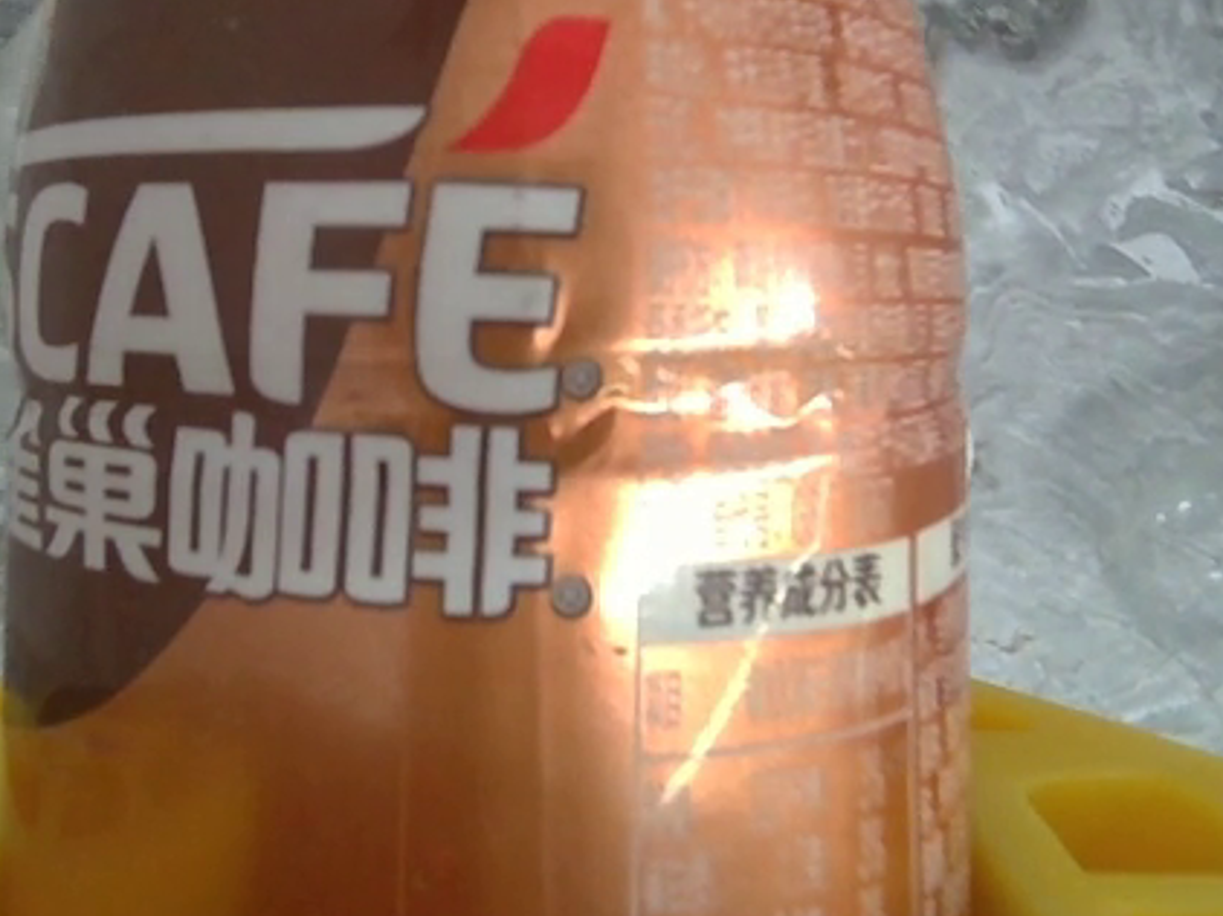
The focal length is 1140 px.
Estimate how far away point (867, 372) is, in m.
0.054
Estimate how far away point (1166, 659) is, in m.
0.313
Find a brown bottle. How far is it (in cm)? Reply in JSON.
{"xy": [491, 618], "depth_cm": 4.6}
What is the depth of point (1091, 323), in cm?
36.4
